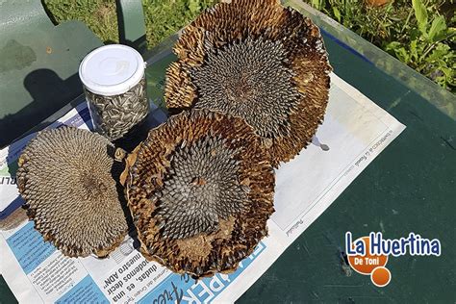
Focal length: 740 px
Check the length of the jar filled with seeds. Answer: I make the jar filled with seeds about 4.6in.
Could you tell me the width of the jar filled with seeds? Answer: Close to 3.0in.
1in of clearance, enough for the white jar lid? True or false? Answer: false
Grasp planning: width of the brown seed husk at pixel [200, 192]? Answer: Around 7.1in, I'd say.
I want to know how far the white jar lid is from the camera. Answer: The depth is 36.0in.
